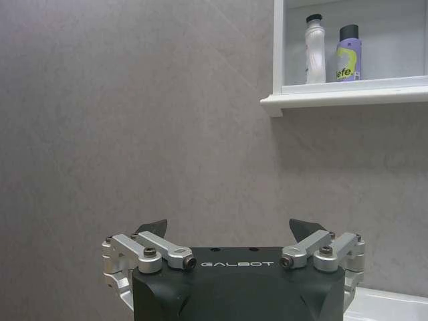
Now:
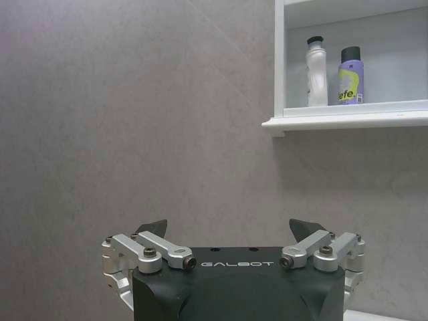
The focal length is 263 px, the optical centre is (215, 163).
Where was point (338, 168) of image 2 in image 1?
[334, 148]
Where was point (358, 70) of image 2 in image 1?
[356, 48]
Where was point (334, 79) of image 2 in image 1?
[332, 58]
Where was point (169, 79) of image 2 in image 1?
[167, 60]
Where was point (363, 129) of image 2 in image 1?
[360, 108]
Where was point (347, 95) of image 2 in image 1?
[345, 73]
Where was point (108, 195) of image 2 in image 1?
[106, 177]
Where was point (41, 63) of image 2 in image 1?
[36, 44]
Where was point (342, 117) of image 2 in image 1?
[340, 93]
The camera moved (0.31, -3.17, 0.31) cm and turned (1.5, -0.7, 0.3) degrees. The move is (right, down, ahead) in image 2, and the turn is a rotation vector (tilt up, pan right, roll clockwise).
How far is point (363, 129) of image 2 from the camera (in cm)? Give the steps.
Match in image 1: (360, 108)
Lens distortion: small
Without the rotation = (360, 108) rotated by (-1.5, 0.7, -0.3) degrees = (363, 114)
Shift in y = 114 - 129 = -15 px
Pixels from centre = 114 - 163 = -49 px
Depth = (focal length * move down - pixels from centre * move ahead) / shift = (263 * (-3.17) - (-49) * 0.31) / (-15) = (-833.71 - (-15.19)) / (-15) = -818.52 / (-15) = 54.6 cm
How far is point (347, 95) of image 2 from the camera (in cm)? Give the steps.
Match in image 1: (345, 73)
Lens distortion: small
Without the rotation = (345, 73) rotated by (-1.5, 0.7, -0.3) degrees = (347, 79)
Shift in y = 79 - 95 = -16 px
Pixels from centre = 79 - 163 = -84 px
Depth = (focal length * move down - pixels from centre * move ahead) / shift = (263 * (-3.17) - (-84) * 0.31) / (-16) = (-833.71 - (-26.04)) / (-16) = -807.67 / (-16) = 50.5 cm
